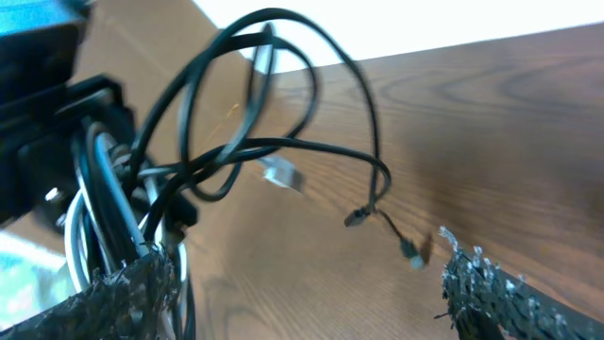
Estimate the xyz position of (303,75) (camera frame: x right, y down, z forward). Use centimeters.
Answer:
(1.2, -26.2, 85.8)

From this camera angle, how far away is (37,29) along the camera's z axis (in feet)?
0.380

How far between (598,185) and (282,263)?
14.78 inches

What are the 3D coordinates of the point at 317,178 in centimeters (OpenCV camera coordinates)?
(3.2, 1.7, 53.8)

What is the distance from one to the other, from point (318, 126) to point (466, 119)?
29.6 centimetres

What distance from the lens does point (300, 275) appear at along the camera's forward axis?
430mm

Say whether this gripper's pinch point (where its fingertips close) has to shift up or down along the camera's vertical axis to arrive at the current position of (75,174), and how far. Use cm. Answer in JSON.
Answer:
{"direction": "up", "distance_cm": 3.2}

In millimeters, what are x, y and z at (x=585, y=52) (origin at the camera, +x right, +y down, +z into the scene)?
(340, -138, 360)

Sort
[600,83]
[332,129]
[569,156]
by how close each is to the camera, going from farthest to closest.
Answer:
[332,129]
[600,83]
[569,156]

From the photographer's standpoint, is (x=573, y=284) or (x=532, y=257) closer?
(x=573, y=284)

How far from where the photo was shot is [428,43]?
0.552m

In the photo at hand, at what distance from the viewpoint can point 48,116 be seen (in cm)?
15.4

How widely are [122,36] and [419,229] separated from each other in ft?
2.945

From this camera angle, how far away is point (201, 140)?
1010mm

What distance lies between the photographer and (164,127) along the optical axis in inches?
36.72

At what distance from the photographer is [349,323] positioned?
1.124 feet

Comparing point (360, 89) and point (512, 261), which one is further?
point (360, 89)

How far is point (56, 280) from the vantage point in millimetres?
857

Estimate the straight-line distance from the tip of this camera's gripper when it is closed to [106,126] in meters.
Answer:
0.139

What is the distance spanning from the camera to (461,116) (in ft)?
1.373

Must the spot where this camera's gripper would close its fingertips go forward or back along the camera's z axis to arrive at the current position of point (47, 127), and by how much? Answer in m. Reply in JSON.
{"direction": "forward", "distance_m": 0.054}

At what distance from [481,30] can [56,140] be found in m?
0.555

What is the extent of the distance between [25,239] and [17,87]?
0.921 m

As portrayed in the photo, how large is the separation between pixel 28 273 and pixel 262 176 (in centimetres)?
72.1

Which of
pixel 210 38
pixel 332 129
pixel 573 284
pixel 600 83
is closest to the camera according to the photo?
pixel 573 284

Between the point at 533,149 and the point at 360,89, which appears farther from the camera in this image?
the point at 360,89

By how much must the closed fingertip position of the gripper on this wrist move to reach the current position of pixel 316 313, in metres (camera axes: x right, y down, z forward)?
(0.022, 0.144, 0.282)
